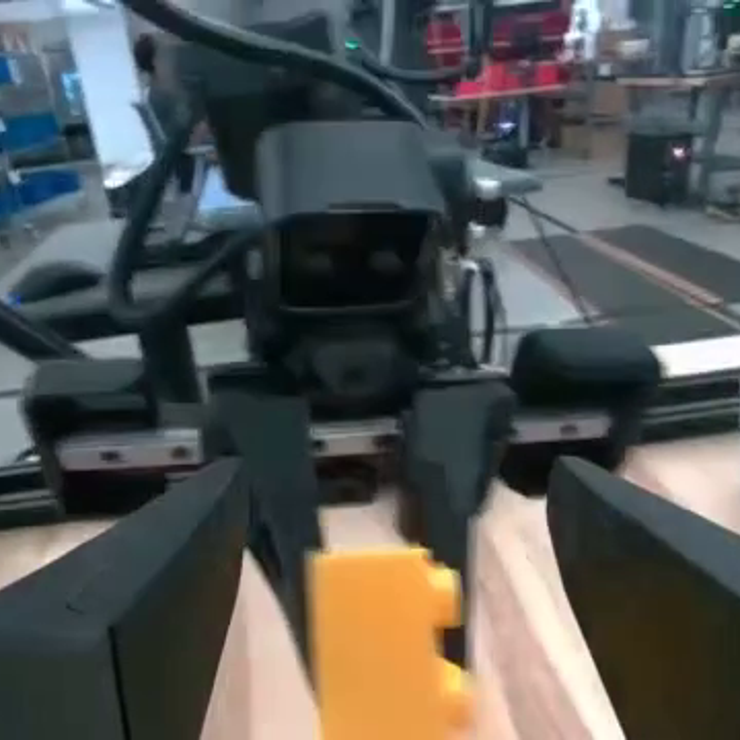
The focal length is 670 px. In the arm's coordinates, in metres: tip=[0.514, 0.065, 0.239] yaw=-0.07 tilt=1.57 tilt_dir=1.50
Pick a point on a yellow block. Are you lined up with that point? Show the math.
Yellow block: at (385, 597)
Going straight down, the gripper lands at: (412, 585)
Gap right in the picture ≈ -0.005 m
Gap up in the picture ≈ -0.001 m
Picture right, in the arm's axes = (cos(yaw), sin(yaw)) = (cos(-0.07), sin(-0.07)) = (0.998, -0.070)
Picture up, in the arm's axes = (-sin(yaw), cos(yaw)) = (0.070, 0.998)
Move = gap right * picture right + gap up * picture up = -0.005 * (0.998, -0.070) + (-0.001) * (0.070, 0.998) = (-0.005, -0.001) m
Goal = tip + move = (0.514, 0.065) + (-0.005, -0.001) = (0.509, 0.064) m
Length of the move = sqrt((-0.005)^2 + (-0.001)^2) = 0.005 m
Lined up (within 0.02 m)? 0.005 < 0.02, so yes
